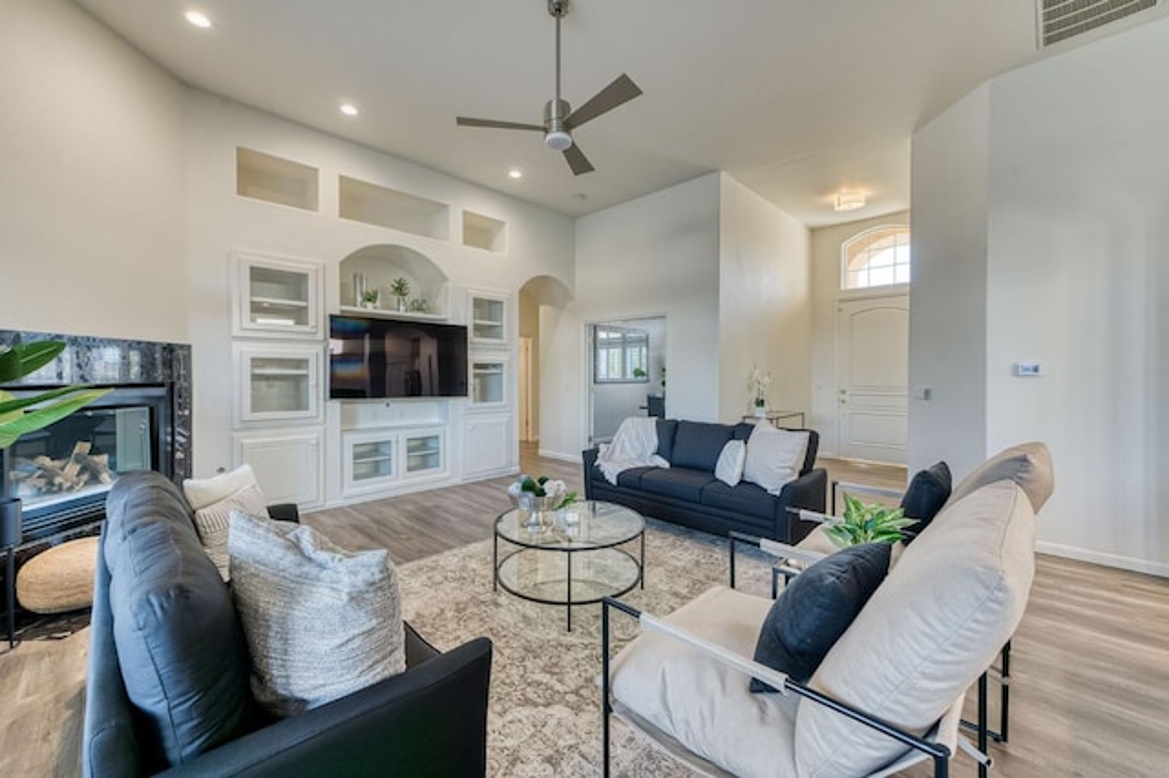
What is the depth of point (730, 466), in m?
3.672
